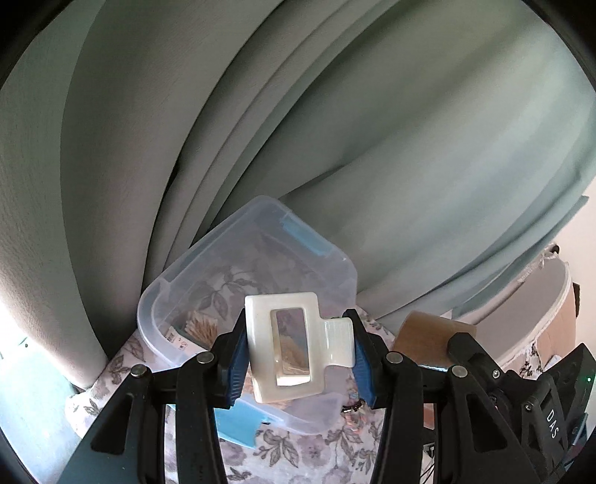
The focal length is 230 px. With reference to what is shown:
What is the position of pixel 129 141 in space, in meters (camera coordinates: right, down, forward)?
(-0.106, -0.072, 0.102)

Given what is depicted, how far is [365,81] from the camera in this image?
301 millimetres

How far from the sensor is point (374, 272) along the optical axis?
51.3 cm

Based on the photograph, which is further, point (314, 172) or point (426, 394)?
point (314, 172)

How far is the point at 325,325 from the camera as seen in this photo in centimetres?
11.0

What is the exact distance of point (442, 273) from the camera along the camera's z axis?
43.0 cm

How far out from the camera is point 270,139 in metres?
0.411

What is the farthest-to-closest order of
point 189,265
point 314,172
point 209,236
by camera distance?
point 314,172
point 209,236
point 189,265

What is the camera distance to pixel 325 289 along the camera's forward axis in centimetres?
40.1

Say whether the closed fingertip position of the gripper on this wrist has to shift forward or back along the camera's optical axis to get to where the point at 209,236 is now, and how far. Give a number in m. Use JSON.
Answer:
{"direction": "forward", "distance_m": 0.107}

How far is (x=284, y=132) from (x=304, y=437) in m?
0.541

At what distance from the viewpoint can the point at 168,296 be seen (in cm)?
17.9

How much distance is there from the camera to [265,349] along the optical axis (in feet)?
0.326

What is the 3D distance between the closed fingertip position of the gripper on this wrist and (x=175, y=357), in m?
0.097

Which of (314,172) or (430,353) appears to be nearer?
(430,353)

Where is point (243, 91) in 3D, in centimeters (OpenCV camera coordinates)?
(-4.9, -15.3, 16.9)

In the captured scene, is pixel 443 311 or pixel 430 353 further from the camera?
pixel 443 311

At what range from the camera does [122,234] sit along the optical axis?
0.161 m

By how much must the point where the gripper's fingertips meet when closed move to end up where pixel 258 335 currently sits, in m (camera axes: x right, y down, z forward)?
(-0.017, 0.002, -0.030)

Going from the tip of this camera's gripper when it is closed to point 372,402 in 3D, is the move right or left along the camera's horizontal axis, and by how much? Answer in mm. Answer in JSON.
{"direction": "right", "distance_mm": 27}

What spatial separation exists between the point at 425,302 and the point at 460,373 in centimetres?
51.4

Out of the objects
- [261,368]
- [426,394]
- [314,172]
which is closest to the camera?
[426,394]

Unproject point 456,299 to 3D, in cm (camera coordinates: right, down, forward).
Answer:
(40.2, 11.1, 46.6)

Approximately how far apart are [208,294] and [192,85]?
0.327m

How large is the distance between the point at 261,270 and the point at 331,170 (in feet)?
0.818

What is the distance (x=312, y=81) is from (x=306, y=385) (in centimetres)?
40.6

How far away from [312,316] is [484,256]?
0.499 meters
